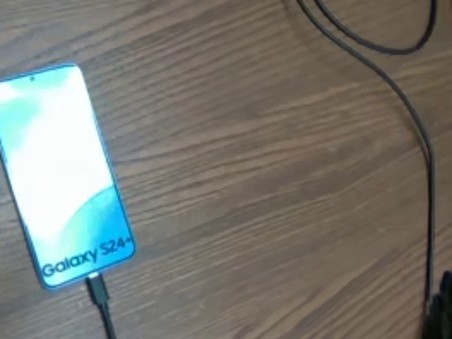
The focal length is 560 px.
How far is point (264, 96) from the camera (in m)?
0.504
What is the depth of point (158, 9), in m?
0.482
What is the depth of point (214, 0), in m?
0.504
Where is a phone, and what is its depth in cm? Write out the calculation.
Position in the image: (53, 149)
Edge pixels: (29, 73), (90, 273)
Size in pixels = sqrt((90 - 29)^2 + (273 - 73)^2) = 209 px
Physical size ≈ 15.6 cm
Distance = focal length * physical size / size in pixels = 560 * 15.6 / 209 = 41.8 cm
